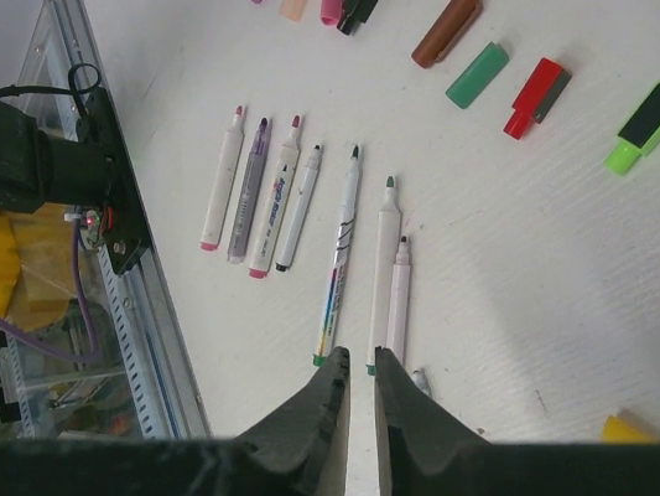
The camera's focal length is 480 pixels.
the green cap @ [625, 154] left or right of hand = right
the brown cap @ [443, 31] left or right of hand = right
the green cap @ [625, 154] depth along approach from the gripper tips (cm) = 8
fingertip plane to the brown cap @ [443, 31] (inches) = 7
